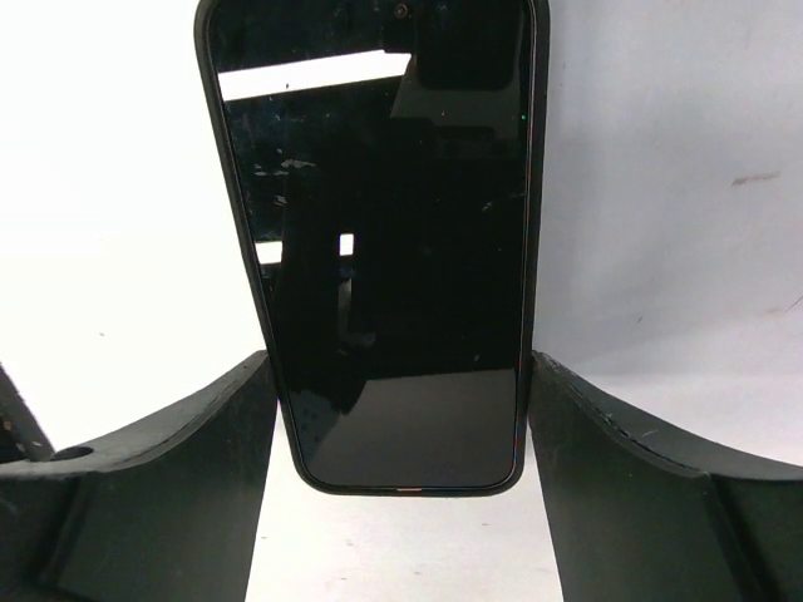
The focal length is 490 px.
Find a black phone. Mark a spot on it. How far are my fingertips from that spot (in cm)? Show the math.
Where the fingertips would meet: pixel (403, 359), depth ≈ 14.9 cm
Black phone: pixel (383, 193), depth ≈ 11.4 cm
Ahead = object depth − fingertip depth = 11.4 − 14.9 = -3.5 cm
Right of the fingertips ≈ -0.4 cm
Down from the fingertips ≈ -4.2 cm
Straight-line distance = √(ahead² + right² + down²) = √((-3.5)² + (-0.4)² + (-4.2)²) = 5.5 cm
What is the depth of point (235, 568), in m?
0.106
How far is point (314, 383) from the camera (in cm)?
14.0
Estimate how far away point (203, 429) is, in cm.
9.1
